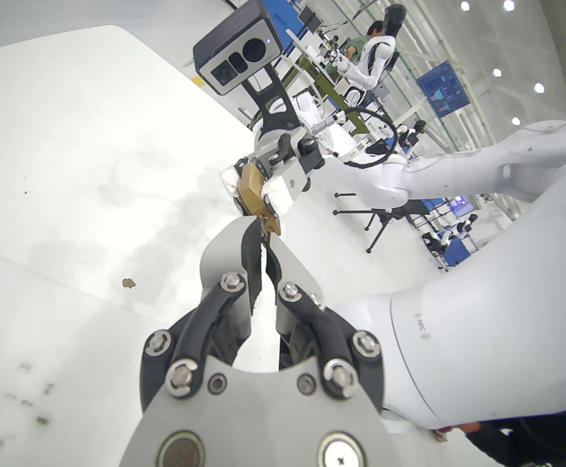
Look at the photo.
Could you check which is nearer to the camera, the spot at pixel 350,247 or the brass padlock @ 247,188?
Should be the brass padlock @ 247,188.
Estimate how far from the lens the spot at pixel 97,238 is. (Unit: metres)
I'd estimate 0.244 m.
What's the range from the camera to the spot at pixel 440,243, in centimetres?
I'd say 448.7 cm.
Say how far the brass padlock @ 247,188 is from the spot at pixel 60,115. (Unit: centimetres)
Close to 35.7 cm.
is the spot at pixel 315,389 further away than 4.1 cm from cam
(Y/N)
Y
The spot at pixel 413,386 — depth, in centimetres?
Maybe 28.3 cm.
